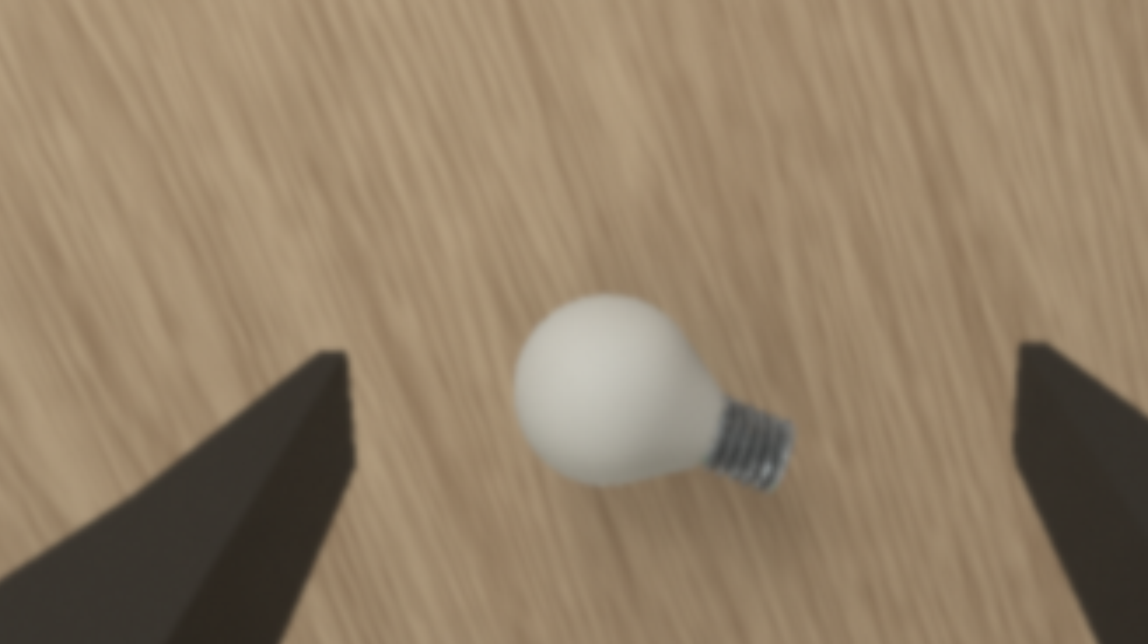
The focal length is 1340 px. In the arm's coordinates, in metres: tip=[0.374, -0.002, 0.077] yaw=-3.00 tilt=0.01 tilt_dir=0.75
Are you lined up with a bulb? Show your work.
Bulb: pixel (638, 400)
Where the gripper would land: (682, 139)
Offset right in the picture ≈ -0.009 m
Offset up in the picture ≈ -0.042 m
Picture right, in the arm's axes = (cos(yaw), sin(yaw)) = (cos(-3.00), sin(-3.00)) = (-0.990, -0.141)
Picture up, in the arm's axes = (-sin(yaw), cos(yaw)) = (0.141, -0.990)
Move = offset right × picture right + offset up × picture up = -0.009 × (-0.990, -0.141) + (-0.042) × (0.141, -0.990) = (0.003, 0.043) m
Target = tip + move = (0.374, -0.002) + (0.003, 0.043) = (0.377, 0.041) m
Length of the move = √(0.003² + 0.043²) = 0.043 m
Lined up (within 0.02 m)? 0.043 ≥ 0.02, so no
